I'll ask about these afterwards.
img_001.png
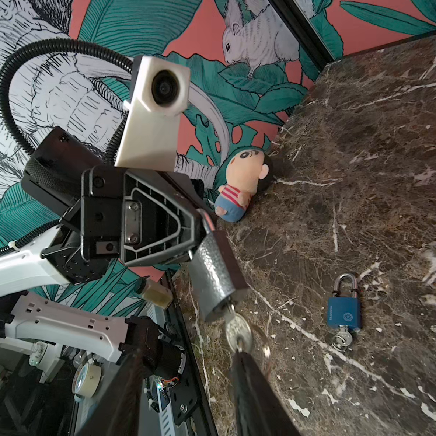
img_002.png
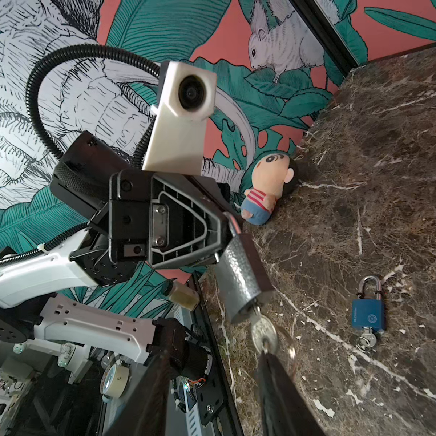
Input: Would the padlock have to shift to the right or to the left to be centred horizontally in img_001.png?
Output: left
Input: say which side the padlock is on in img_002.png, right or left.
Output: right
